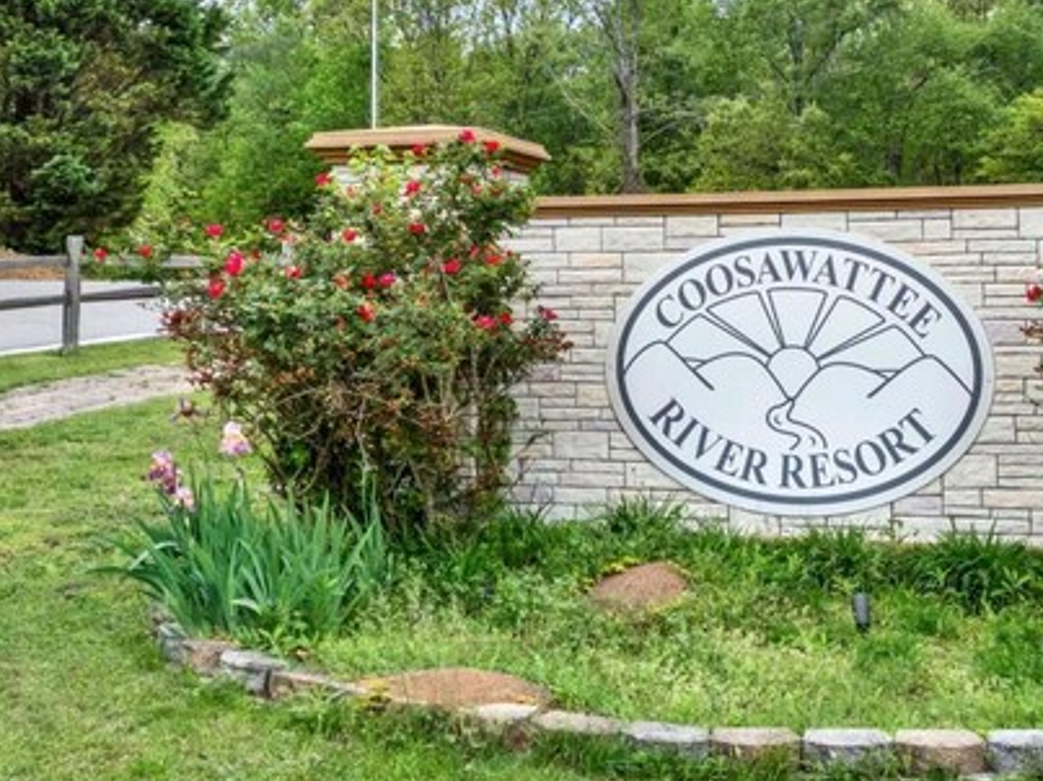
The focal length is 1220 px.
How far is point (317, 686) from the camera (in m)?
3.404
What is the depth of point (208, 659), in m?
3.680
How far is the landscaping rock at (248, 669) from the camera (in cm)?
352.5
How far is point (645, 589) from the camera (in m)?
4.293
